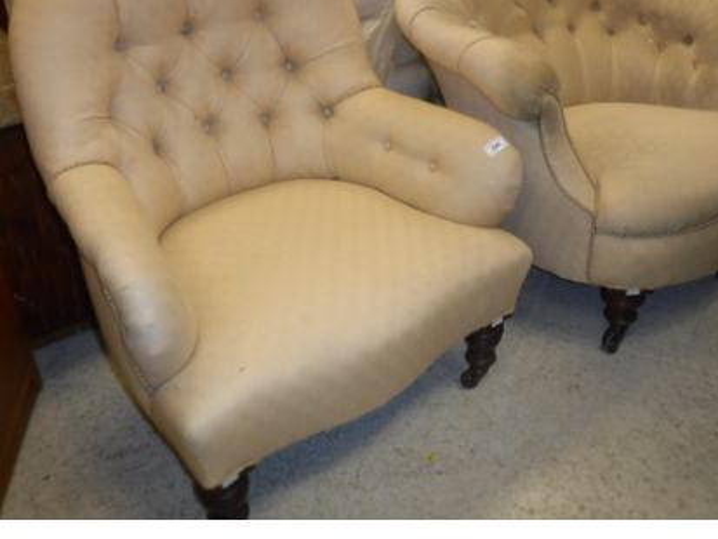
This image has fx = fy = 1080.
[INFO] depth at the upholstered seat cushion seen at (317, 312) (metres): 1.6
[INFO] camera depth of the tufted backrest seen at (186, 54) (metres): 1.9
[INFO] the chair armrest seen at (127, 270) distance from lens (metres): 1.5
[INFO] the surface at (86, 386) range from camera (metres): 2.0
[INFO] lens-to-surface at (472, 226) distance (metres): 1.9
